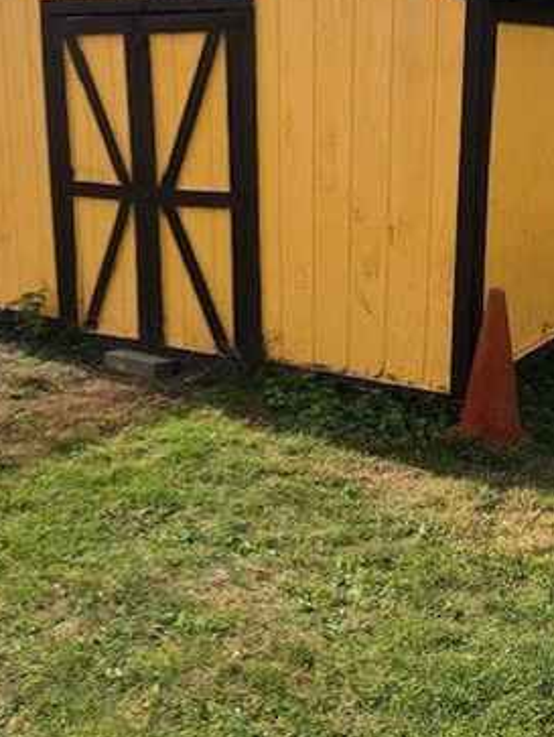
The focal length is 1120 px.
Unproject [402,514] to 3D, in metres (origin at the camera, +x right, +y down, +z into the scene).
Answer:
(0.52, 0.60, 4.70)

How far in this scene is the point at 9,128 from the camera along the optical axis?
288 inches

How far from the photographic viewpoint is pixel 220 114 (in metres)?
6.24

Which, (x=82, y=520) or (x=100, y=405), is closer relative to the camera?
(x=82, y=520)

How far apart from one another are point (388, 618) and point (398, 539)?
2.22 ft

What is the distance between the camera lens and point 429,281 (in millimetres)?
5718

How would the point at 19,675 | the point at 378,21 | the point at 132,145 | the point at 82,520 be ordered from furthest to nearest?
the point at 132,145 → the point at 378,21 → the point at 82,520 → the point at 19,675

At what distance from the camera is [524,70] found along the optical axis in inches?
228

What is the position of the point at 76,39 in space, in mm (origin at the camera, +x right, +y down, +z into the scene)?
(-1227, -2009, 6760)

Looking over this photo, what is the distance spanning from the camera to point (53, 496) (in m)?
4.85

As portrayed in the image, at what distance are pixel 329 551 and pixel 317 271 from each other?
214 cm

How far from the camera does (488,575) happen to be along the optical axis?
13.7 ft

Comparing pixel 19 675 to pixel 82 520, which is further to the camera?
pixel 82 520

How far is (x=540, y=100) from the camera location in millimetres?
6039

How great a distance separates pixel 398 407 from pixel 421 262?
2.45 feet

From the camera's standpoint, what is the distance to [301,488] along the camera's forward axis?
4978 mm

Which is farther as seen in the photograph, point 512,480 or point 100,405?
point 100,405

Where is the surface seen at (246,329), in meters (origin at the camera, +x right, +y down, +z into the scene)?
(-0.18, -0.22, 6.48)

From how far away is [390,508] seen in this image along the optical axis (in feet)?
15.6

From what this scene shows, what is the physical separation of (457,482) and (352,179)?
1748mm

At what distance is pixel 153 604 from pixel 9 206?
4.26 meters

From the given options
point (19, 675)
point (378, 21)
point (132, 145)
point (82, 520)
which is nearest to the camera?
point (19, 675)

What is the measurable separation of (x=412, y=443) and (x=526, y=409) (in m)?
0.84
